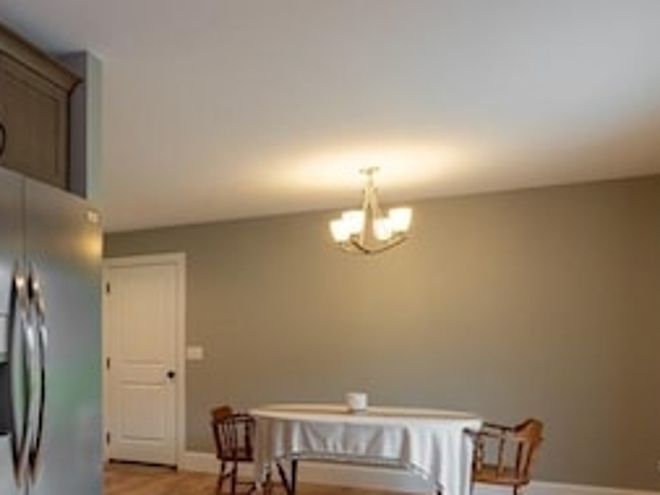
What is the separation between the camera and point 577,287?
18.5ft

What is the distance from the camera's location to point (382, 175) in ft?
16.7

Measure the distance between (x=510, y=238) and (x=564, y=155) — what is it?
102 centimetres

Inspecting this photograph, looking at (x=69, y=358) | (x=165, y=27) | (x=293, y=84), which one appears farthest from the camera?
(x=293, y=84)

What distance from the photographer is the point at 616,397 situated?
216 inches

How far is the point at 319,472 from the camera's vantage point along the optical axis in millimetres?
5786

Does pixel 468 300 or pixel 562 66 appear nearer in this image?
pixel 562 66

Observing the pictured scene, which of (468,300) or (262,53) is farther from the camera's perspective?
(468,300)

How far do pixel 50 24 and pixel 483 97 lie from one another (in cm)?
210

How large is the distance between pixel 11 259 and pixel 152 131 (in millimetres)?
1939

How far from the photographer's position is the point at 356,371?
19.2ft

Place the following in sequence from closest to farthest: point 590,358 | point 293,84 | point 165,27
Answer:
point 165,27 → point 293,84 → point 590,358

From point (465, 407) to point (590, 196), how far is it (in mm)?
1764

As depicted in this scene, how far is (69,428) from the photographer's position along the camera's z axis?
2.14m

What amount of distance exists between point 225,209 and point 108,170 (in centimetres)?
161

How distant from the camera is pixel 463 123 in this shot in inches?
160

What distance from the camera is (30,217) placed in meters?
2.03

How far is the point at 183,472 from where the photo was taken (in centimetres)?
593

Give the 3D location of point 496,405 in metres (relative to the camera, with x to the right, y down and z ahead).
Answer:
(1.20, 1.25, 5.62)

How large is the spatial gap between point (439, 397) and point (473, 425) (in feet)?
3.89

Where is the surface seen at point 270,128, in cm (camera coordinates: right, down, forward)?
(-36, -63, 386)

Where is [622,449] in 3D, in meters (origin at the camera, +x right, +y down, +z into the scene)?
(1.97, 1.48, 5.40)

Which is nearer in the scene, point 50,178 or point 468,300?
point 50,178
